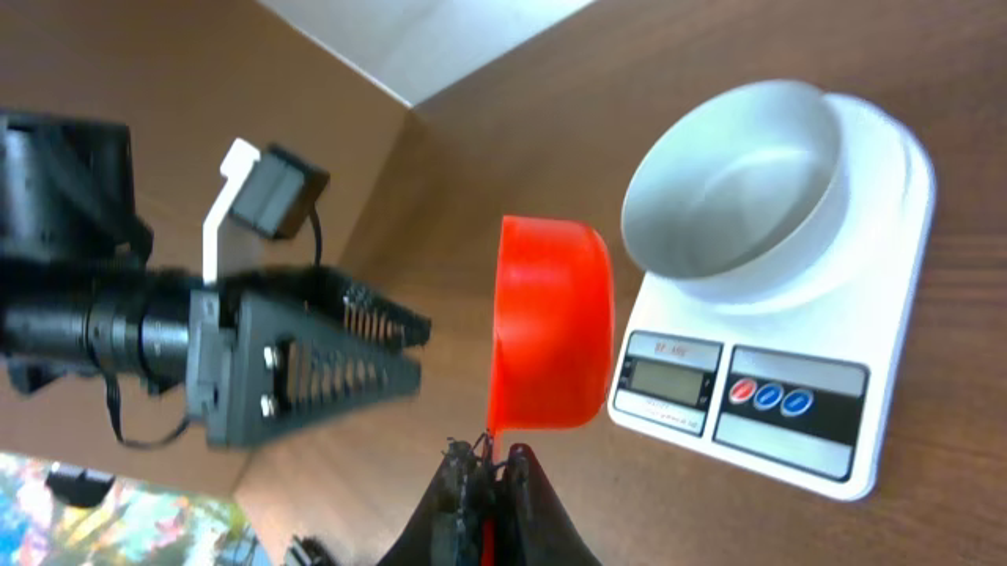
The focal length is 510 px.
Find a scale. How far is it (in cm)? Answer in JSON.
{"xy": [752, 379], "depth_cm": 27.5}
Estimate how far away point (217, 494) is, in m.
0.851
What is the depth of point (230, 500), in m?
0.852
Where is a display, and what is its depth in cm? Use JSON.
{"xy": [672, 382], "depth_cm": 31.3}
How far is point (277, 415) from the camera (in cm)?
21.4
